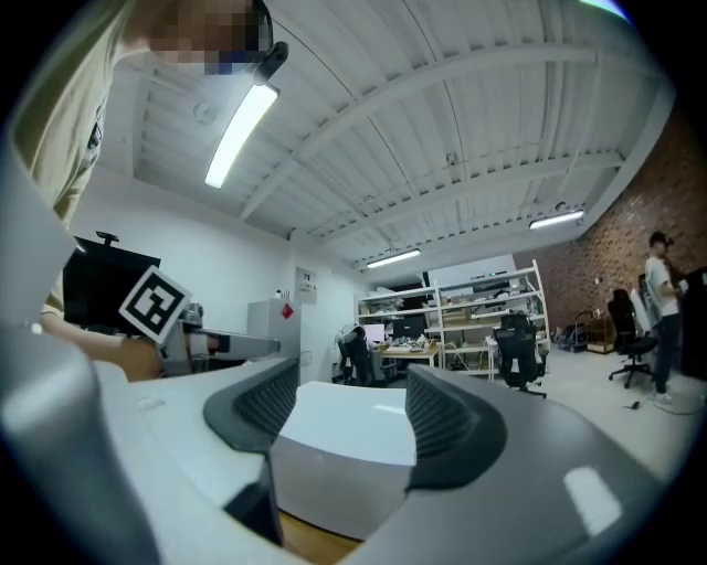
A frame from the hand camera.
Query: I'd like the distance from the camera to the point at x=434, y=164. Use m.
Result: I'd say 1.942 metres.
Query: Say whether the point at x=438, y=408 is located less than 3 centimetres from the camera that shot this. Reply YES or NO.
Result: NO.
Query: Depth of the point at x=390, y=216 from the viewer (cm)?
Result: 276.4 centimetres, roughly.
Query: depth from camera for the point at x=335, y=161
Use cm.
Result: About 189.6 centimetres from the camera.
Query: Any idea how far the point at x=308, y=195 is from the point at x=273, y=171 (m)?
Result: Around 0.648 metres, point to point.
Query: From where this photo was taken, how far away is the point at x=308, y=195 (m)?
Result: The depth is 2.362 metres.
